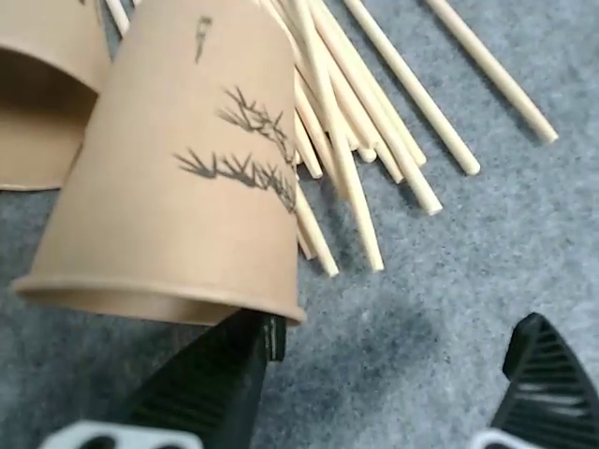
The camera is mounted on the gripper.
> Find the depth of the surface at [38, 117].
About 17.1 cm.
> So how far is the surface at [570, 434] from the surface at [363, 76]?
Somewhere around 13.4 cm.
> Quick sanity check: the surface at [363, 76] more than 8 cm out from the camera? Reply YES or NO.
YES
> Tell me which of the surface at [337, 93] and the surface at [570, 434] sits nearer to the lens.
It looks like the surface at [570, 434] is nearer.
